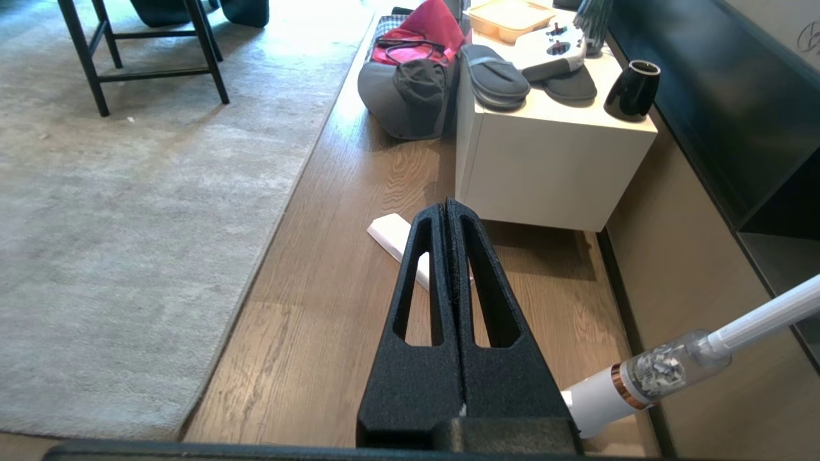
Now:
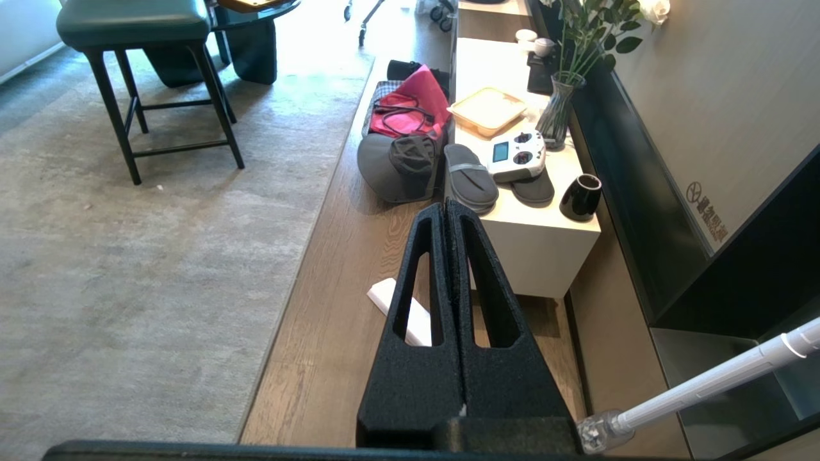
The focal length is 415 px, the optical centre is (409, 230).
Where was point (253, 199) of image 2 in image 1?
[237, 133]
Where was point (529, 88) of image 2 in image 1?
[555, 4]
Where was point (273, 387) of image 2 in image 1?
[251, 328]
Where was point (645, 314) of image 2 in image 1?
[726, 217]
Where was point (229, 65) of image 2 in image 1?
[218, 9]
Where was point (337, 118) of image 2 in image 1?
[335, 60]
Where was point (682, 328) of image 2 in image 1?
[776, 235]
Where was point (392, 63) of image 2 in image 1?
[396, 9]
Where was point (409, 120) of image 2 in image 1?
[415, 53]
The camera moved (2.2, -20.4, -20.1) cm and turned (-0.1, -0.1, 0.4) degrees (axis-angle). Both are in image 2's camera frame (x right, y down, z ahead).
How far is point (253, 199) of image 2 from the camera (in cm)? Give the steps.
Same point in image 1: (237, 133)
Lens distortion: small
With the camera's turn undone = (237, 133) rotated by (0.1, 0.1, -0.4) degrees = (237, 134)
Shift in y = 134 - 199 = -65 px
Pixels from centre = 134 - 230 = -96 px
Depth = (focal length * move down - pixels from centre * move ahead) / shift = (415 * (-20.4) - (-96) * (-20.1)) / (-65) = (-8466 - 1929.6) / (-65) = -10395.6 / (-65) = 159.9 cm
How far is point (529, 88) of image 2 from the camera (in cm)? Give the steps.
Same point in image 1: (555, 4)
Lens distortion: small
With the camera's turn undone = (555, 4) rotated by (0.1, 0.1, -0.4) degrees = (554, 2)
Shift in y = 2 - 88 = -86 px
Pixels from centre = 2 - 230 = -228 px
Depth = (focal length * move down - pixels from centre * move ahead) / shift = (415 * (-20.4) - (-228) * (-20.1)) / (-86) = (-8466 - 4582.8) / (-86) = -13048.8 / (-86) = 151.7 cm
